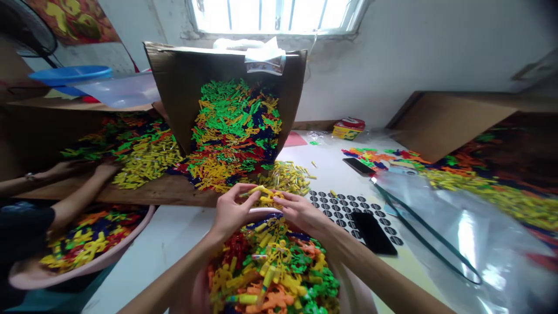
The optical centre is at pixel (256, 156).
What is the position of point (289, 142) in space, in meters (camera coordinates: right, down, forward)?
(0.240, -0.130, 0.986)

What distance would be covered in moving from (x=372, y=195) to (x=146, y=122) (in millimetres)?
1298

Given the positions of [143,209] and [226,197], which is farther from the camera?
[143,209]

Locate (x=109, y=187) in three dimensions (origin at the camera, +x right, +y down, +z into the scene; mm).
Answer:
(-626, 180, 587)

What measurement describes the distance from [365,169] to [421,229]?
13.80 inches

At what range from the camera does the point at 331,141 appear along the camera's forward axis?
987mm

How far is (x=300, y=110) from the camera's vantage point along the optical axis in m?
1.04

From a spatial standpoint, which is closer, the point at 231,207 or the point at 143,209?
the point at 231,207

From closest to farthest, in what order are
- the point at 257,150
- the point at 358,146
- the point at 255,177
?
the point at 255,177 → the point at 257,150 → the point at 358,146

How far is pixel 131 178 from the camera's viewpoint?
1.990 feet

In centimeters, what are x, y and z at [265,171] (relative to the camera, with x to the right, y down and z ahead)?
(5.0, 10.3, 68.0)

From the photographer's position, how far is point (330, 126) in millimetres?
1089

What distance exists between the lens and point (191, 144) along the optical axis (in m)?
0.76

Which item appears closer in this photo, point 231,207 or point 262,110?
point 231,207

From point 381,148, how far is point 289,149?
2.058 feet

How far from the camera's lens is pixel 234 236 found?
1.212ft

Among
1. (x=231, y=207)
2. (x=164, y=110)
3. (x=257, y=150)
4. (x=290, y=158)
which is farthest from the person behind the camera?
(x=290, y=158)

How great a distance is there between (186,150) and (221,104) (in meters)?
0.39

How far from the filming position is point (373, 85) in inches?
36.71

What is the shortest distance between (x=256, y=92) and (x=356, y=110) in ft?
2.54

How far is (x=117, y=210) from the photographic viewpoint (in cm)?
55.0

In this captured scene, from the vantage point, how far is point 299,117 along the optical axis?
1104 millimetres

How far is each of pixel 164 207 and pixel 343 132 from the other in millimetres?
1210
